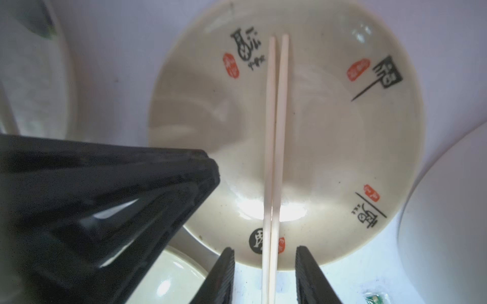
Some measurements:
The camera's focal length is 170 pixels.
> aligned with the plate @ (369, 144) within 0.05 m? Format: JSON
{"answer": false}
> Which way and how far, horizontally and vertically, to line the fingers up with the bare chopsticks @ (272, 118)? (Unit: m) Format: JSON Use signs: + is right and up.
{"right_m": 0.008, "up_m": 0.065}
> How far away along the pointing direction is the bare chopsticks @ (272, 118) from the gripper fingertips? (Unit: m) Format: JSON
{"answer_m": 0.031}
